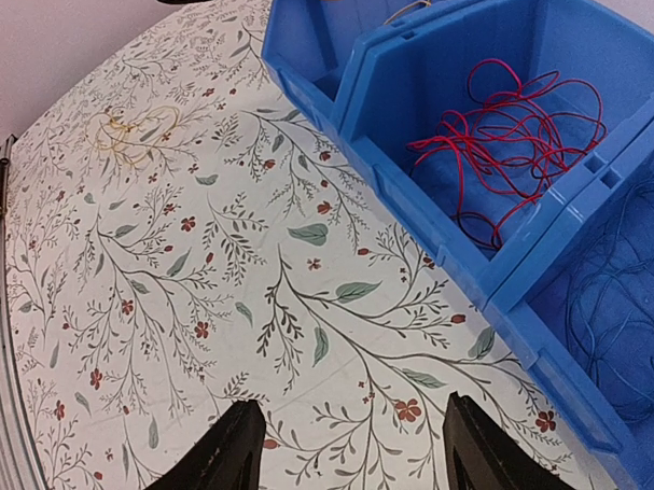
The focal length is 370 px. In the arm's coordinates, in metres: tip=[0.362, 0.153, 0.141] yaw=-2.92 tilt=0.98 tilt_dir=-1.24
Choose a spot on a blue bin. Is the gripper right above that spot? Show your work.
Blue bin: pixel (542, 27)
Spot straight below the gripper: (387, 420)
Gap right in the image ≈ 0.176 m
Gap up in the image ≈ 0.288 m
Image right, in the arm's axes = (cos(yaw), sin(yaw)) = (cos(-2.92), sin(-2.92)) = (-0.976, -0.220)
Image up, in the arm's axes = (-sin(yaw), cos(yaw)) = (0.220, -0.976)
Move = gap right × image right + gap up × image up = 0.176 × (-0.976, -0.220) + 0.288 × (0.220, -0.976) = (-0.108, -0.320) m
Goal = tip + move = (0.362, 0.153) + (-0.108, -0.320) = (0.254, -0.167) m
Length of the move = √((-0.108)² + (-0.320)²) = 0.338 m
Lined up (within 0.02 m)? 0.338 ≥ 0.02, so no
